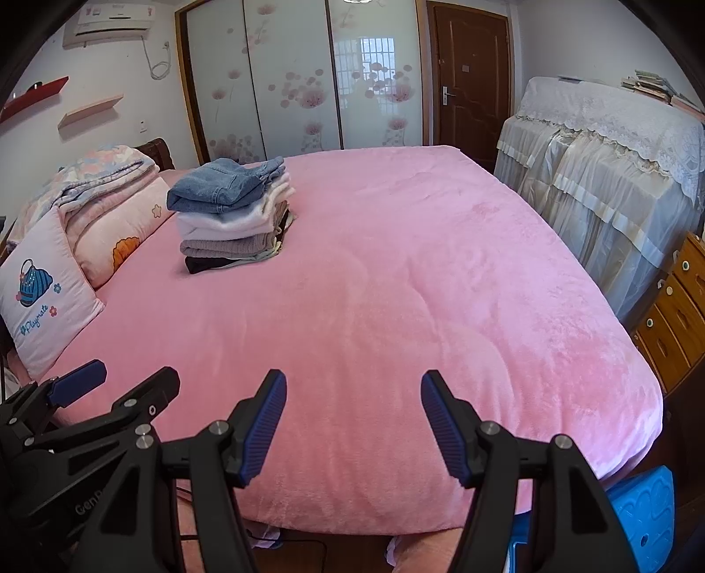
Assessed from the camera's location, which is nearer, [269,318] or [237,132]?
[269,318]

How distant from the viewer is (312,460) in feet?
0.920

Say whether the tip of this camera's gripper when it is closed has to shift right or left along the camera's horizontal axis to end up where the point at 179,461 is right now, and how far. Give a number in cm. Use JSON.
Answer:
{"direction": "left", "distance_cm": 5.7}

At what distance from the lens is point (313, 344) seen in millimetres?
408

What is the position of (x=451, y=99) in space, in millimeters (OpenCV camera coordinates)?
(997, -2090, 2048)

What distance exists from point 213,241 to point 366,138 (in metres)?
1.896

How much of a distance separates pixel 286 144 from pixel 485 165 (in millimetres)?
2144

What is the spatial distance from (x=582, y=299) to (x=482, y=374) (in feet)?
1.068

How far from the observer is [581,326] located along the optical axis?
0.366 meters

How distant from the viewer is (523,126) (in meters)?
1.229

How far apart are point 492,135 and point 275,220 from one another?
286.6 cm

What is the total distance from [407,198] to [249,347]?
0.653 meters

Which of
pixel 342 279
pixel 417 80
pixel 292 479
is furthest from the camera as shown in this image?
pixel 417 80

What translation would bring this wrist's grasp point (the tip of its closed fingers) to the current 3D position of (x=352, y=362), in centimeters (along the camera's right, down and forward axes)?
(-0.3, 4.7, 24.8)

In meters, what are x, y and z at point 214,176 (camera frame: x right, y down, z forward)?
(-0.372, -0.340, 0.593)

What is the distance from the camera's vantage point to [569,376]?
0.999ft

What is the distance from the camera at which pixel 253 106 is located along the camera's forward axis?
5.749ft

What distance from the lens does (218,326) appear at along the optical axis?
18.00 inches

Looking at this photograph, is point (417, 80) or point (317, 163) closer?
point (317, 163)

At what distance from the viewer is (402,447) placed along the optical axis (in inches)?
11.20

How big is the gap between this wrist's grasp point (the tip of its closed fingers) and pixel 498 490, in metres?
0.087

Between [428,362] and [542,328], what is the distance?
22.2cm

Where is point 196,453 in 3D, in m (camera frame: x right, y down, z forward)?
(-0.048, 0.046, 0.063)

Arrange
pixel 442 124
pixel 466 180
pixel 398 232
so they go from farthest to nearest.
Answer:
pixel 442 124, pixel 466 180, pixel 398 232

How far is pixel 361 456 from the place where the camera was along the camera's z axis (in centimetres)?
28.1

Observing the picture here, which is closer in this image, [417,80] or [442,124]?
[417,80]

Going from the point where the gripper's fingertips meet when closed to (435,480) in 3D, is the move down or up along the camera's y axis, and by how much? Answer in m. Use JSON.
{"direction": "down", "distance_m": 0.168}
